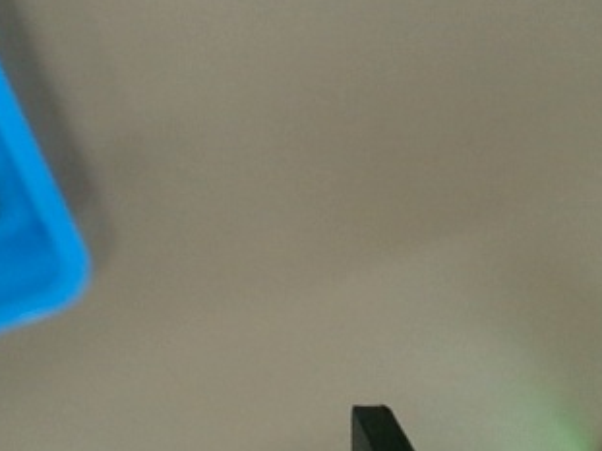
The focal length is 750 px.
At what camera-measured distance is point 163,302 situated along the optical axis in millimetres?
533

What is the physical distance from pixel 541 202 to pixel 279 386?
0.766ft

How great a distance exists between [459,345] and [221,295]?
0.192 metres

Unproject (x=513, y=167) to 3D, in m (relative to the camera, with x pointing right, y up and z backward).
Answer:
(0.144, 0.041, -0.540)

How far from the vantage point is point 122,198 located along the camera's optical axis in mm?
488

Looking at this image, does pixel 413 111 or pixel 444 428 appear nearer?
pixel 413 111

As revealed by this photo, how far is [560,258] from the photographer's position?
587 mm

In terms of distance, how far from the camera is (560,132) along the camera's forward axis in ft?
1.755

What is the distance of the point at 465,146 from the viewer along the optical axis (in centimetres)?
52.4

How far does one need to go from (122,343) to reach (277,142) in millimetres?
188

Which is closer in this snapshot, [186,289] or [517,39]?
[517,39]

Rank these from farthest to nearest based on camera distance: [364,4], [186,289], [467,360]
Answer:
[467,360], [186,289], [364,4]

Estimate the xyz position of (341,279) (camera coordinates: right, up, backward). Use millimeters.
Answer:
(27, -38, -555)

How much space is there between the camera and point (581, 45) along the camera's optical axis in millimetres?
507

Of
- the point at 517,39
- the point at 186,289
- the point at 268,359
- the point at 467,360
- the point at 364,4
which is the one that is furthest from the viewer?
the point at 467,360

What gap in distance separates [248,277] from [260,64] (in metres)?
0.156

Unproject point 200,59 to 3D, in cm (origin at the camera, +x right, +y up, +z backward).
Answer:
(-6.2, 10.3, -45.3)

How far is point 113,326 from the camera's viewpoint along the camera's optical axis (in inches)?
21.04

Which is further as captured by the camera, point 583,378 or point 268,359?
point 583,378

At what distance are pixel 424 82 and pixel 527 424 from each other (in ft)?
1.054

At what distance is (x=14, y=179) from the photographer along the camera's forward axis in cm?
46.0

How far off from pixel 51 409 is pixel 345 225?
0.853 ft

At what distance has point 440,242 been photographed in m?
0.558
